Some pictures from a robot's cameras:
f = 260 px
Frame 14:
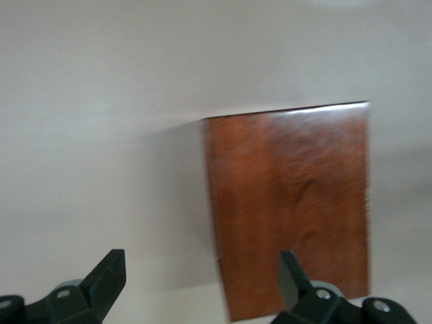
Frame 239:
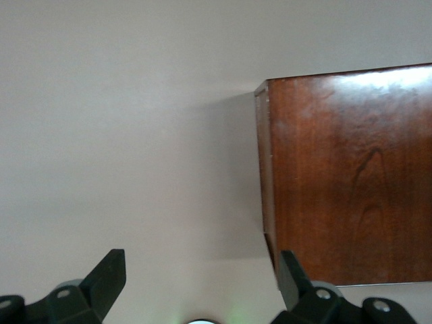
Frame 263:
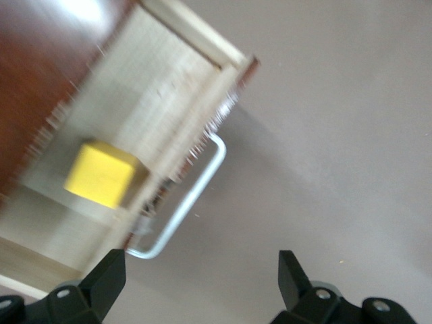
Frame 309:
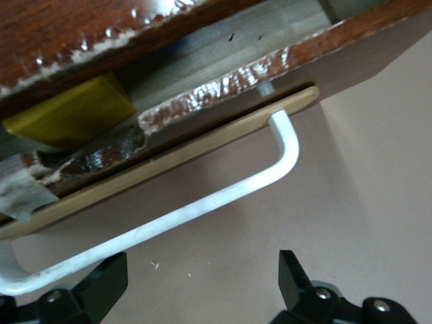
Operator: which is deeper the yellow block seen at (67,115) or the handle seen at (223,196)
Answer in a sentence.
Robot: As for the yellow block seen at (67,115) and the handle seen at (223,196), the farther away is the handle.
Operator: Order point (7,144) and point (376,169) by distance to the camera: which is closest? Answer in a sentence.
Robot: Depth-wise, of point (7,144) and point (376,169), the nearer is point (7,144).
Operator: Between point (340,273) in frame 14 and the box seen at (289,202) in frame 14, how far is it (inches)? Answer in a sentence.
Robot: The real-world distance between the box seen at (289,202) in frame 14 and point (340,273) in frame 14 is approximately 6.4 in.
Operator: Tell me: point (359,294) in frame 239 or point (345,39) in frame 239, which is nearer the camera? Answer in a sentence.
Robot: The nearer to the camera, of point (359,294) in frame 239 and point (345,39) in frame 239, is point (345,39) in frame 239.
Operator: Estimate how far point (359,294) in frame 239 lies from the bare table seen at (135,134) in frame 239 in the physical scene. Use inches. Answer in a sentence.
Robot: In the real scene, the bare table seen at (135,134) in frame 239 and point (359,294) in frame 239 are separated by 27.2 in, point to point.
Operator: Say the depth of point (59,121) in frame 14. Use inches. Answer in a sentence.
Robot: Point (59,121) in frame 14 sits 22.3 in from the camera.
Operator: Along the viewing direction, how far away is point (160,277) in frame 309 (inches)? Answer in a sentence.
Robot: Point (160,277) in frame 309 sits 10.6 in from the camera.
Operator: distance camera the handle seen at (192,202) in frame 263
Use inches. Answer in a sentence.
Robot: The camera sees the handle seen at (192,202) in frame 263 at a depth of 17.7 in.
